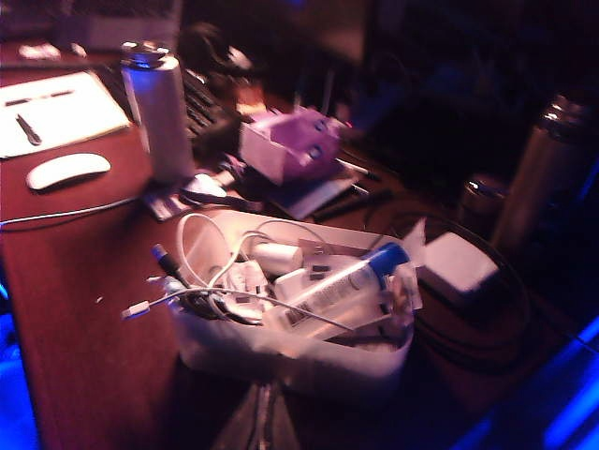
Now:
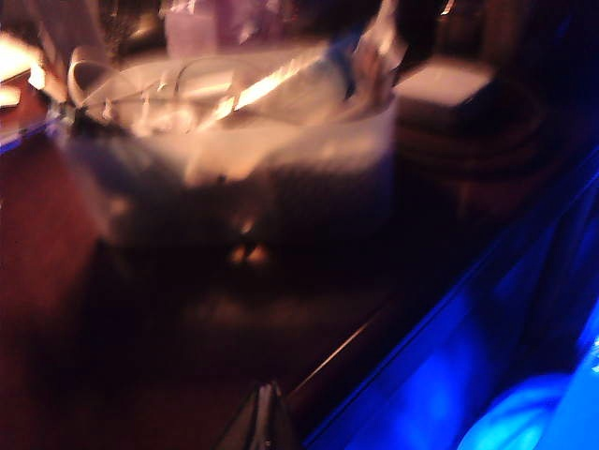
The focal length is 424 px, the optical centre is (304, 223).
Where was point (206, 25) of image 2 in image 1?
[276, 150]
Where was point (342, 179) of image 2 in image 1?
[362, 375]
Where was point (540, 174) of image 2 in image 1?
[512, 374]
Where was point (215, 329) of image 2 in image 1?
out of view
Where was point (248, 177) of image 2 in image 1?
[297, 358]
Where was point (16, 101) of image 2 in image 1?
[107, 168]
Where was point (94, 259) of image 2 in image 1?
[174, 375]
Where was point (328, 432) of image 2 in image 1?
out of view
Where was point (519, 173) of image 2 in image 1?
[497, 369]
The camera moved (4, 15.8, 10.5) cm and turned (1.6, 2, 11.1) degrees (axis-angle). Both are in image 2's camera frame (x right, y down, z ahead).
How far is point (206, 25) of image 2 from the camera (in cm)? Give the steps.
Match in image 1: (276, 150)
Lens distortion: small
Corrected for the turn = (276, 150) rotated by (-1.6, -2, -11.1) degrees = (249, 170)
Parallax in y = 170 - 25 = 145 px
Pixels from centre = 170 - 223 = -53 px
Depth = (focal length * move down - pixels from centre * move ahead) / parallax = (424 * 15.8 - (-53) * 10.5) / 145 = (6699.2 - (-556.5)) / 145 = 7255.7 / 145 = 50.0 cm
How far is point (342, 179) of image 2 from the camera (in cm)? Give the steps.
Match in image 1: (362, 375)
Lens distortion: small
Corrected for the turn = (362, 375) rotated by (-1.6, -2, -11.1) degrees = (377, 375)
Parallax in y = 375 - 179 = 196 px
Pixels from centre = 375 - 223 = 152 px
Depth = (focal length * move down - pixels from centre * move ahead) / parallax = (424 * 15.8 - 152 * 10.5) / 196 = (6699.2 - 1596) / 196 = 5103.2 / 196 = 26.0 cm
